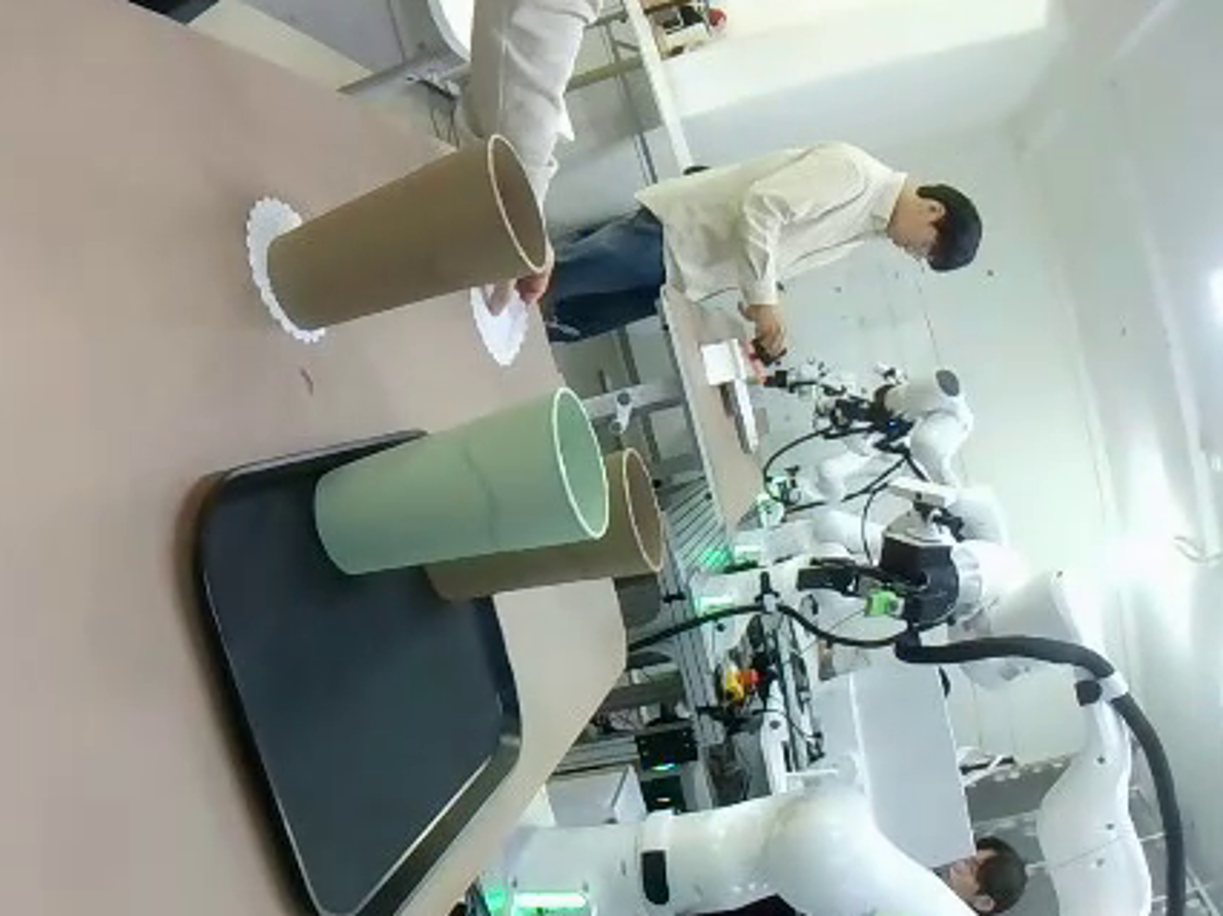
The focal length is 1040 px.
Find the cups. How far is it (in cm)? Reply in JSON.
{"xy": [403, 236], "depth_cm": 57.1}
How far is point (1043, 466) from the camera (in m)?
4.926
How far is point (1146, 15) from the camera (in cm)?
288.9
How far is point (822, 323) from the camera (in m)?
5.242
